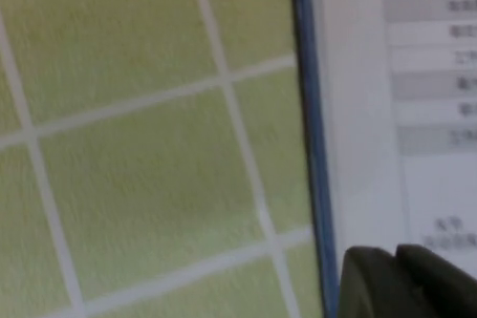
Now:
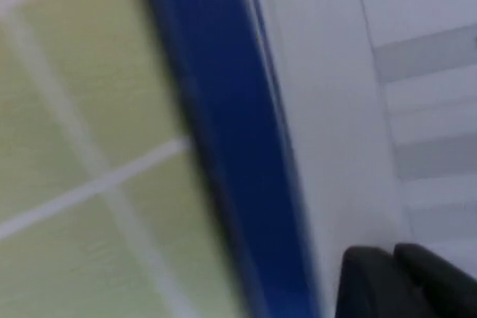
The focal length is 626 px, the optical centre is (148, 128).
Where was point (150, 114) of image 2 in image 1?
[265, 34]
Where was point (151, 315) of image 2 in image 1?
[235, 205]
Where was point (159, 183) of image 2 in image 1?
[262, 92]
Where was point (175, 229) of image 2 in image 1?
[268, 134]
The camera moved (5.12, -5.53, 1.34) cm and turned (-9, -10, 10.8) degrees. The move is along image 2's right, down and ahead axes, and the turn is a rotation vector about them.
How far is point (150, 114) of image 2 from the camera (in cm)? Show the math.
Same point in image 1: (265, 34)
Lens distortion: small
Corrected for the turn = (265, 34) rotated by (9, 10, -10.8) degrees = (358, -110)
Shift in y = -110 - 114 = -224 px
Pixels from centre = -110 - 128 = -238 px
Depth = (focal length * move down - pixels from centre * move ahead) / shift = (626 * (-5.53) - (-238) * 1.34) / (-224) = (-3461.78 - (-318.92)) / (-224) = -3142.86 / (-224) = 14.0 cm
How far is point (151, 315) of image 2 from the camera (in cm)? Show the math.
Same point in image 1: (235, 205)
Lens distortion: small
Corrected for the turn = (235, 205) rotated by (9, 10, -10.8) degrees = (353, 79)
Shift in y = 79 - 315 = -236 px
Pixels from centre = 79 - 128 = -49 px
Depth = (focal length * move down - pixels from centre * move ahead) / shift = (626 * (-5.53) - (-49) * 1.34) / (-236) = (-3461.78 - (-65.66)) / (-236) = -3396.12 / (-236) = 14.4 cm
